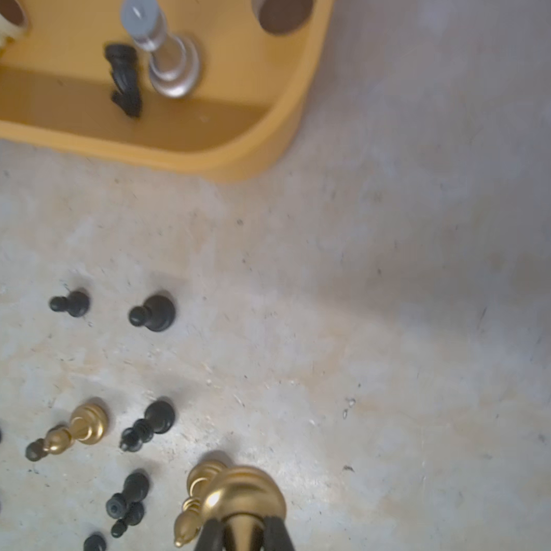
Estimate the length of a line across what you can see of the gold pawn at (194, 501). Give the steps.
True span ≈ 4.9 cm
Edge pixels: (175, 545), (213, 459)
Span in pixels = sqrt((213 - 175)^2 + (545 - 459)^2) = 94 px
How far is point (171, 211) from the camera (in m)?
0.21
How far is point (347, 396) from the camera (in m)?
0.20
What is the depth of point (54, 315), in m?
0.23
